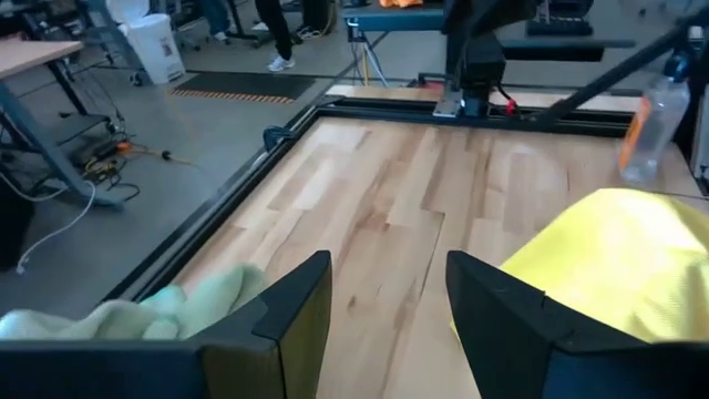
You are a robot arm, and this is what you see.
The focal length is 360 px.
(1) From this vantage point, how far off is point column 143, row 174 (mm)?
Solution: Maybe 2525 millimeters.
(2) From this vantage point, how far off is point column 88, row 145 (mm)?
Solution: Maybe 2902 millimeters.
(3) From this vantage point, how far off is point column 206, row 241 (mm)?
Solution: Maybe 599 millimeters.
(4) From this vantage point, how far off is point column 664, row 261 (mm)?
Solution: Maybe 314 millimeters.
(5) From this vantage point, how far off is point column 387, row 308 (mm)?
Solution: Maybe 462 millimeters.
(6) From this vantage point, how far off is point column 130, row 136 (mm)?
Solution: Maybe 3002 millimeters.
